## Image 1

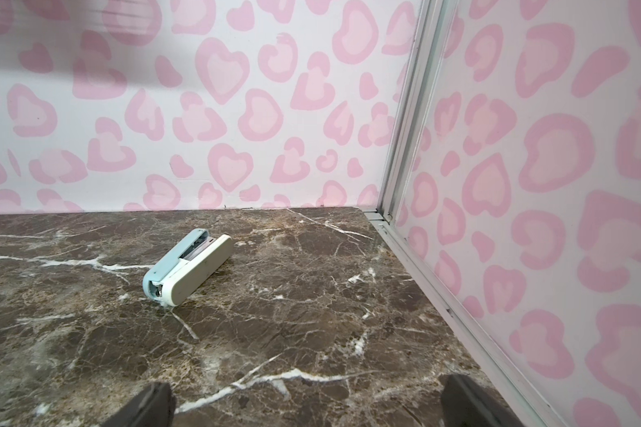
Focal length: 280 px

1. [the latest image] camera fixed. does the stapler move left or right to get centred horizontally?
right
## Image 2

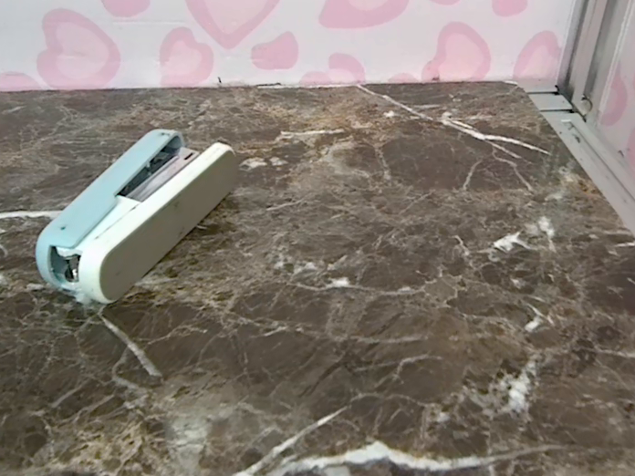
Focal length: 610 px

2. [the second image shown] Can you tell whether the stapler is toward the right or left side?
left
